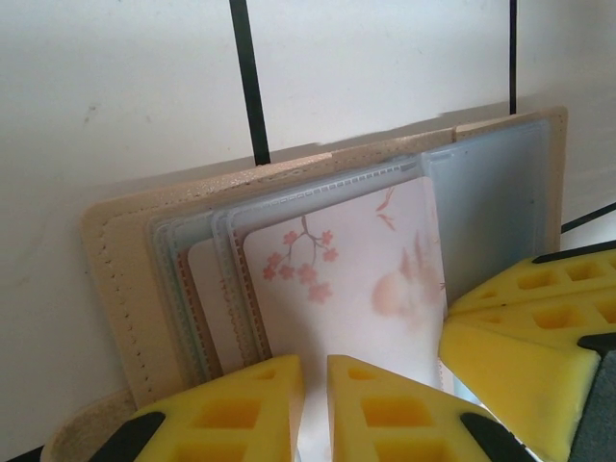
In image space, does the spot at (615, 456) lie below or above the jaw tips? below
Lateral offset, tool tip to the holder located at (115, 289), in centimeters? 3.9 cm left
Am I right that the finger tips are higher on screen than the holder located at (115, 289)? no
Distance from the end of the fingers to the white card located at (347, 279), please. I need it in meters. 0.024 m
